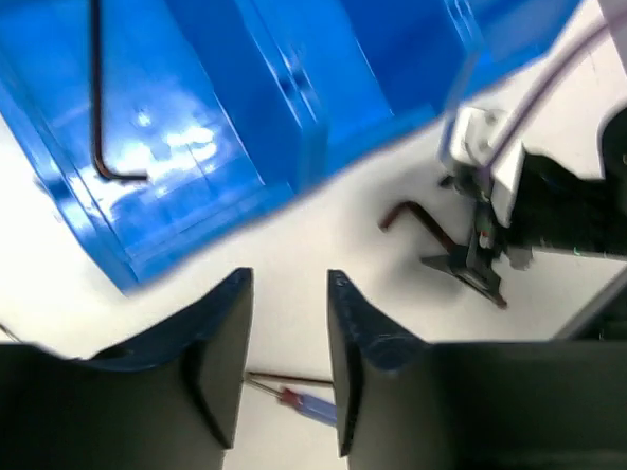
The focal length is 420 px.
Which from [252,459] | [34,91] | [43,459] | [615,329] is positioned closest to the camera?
[43,459]

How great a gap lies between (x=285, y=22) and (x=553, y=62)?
12.98 inches

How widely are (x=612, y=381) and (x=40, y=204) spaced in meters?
0.345

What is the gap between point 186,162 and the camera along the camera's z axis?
1.091ft

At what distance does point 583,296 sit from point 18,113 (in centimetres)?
58.9

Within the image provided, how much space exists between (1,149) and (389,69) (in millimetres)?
321

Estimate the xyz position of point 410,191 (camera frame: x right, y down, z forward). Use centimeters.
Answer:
(9.8, -4.4, 42.1)

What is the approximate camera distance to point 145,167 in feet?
1.052

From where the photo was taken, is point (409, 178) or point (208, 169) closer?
point (208, 169)

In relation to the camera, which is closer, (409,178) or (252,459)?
(252,459)

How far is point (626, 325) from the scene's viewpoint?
1.632 ft

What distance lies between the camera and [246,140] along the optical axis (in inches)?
13.36

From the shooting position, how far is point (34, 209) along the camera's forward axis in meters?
0.294

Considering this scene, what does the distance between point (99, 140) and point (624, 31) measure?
2.186 ft

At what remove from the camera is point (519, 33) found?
1.395 feet

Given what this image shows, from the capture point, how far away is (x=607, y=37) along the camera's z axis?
54.6 cm

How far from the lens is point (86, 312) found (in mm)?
305

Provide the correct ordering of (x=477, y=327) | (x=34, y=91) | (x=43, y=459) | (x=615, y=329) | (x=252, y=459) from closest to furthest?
(x=43, y=459), (x=34, y=91), (x=252, y=459), (x=477, y=327), (x=615, y=329)

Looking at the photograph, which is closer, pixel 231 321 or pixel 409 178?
pixel 231 321

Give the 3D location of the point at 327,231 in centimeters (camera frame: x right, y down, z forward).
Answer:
(1.3, -0.3, 38.4)

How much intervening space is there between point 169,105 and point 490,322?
1.277 feet

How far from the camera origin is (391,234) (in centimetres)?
41.1

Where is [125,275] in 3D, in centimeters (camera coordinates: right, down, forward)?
(-11.8, 2.6, 25.7)
